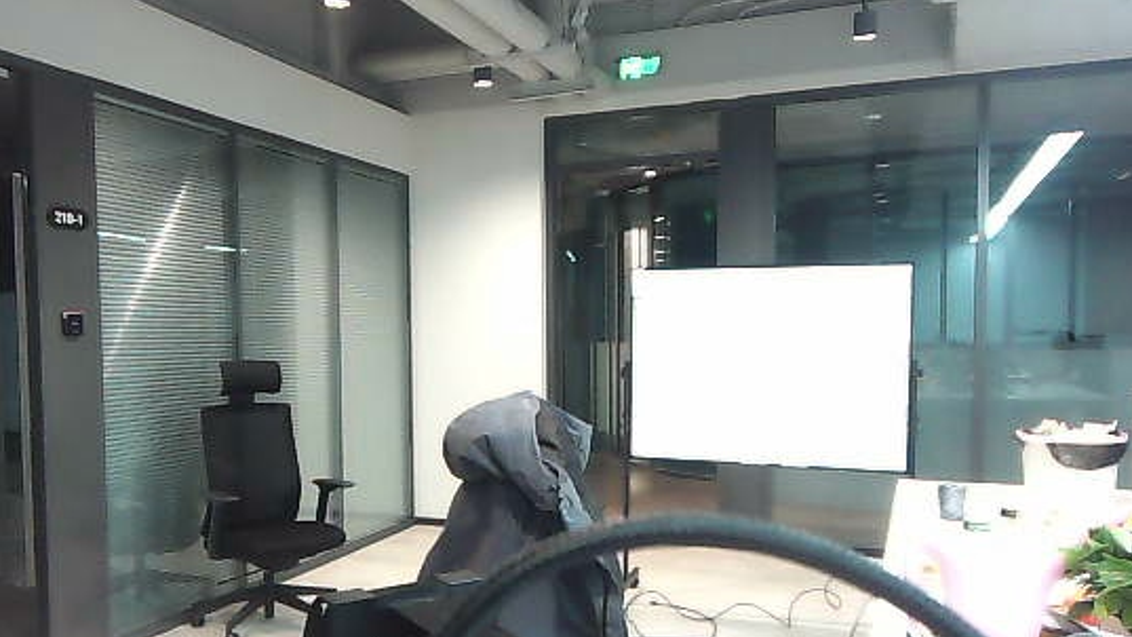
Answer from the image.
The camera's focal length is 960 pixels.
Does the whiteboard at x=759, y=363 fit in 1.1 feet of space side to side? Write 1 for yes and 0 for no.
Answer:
0
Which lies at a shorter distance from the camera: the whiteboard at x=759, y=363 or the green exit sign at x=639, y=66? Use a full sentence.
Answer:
When the whiteboard at x=759, y=363 and the green exit sign at x=639, y=66 are compared by distance to the camera, the closer is the whiteboard.
